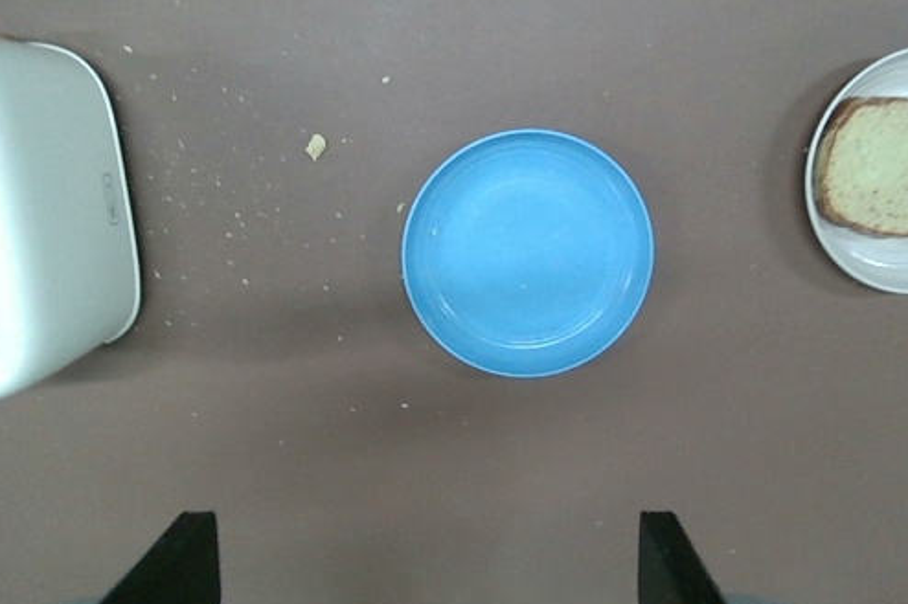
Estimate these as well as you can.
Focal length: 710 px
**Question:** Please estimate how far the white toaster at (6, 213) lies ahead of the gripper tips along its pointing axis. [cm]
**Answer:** Roughly 24.7 centimeters.

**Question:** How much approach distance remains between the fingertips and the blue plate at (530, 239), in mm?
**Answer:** Looks like 419 millimeters.

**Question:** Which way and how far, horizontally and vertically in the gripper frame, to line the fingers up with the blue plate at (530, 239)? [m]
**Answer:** Aligning the claw with the blue plate at (530, 239) in the gripper's frame takes 0.053 meters right and 0.041 meters up.

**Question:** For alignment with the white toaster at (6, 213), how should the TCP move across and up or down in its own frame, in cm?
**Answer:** The sideways and vertical offset from the gripper's axis to the white toaster at (6, 213) is 26.0 centimeters left and 6.6 centimeters up.

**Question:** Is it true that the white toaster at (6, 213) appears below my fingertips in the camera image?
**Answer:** No.

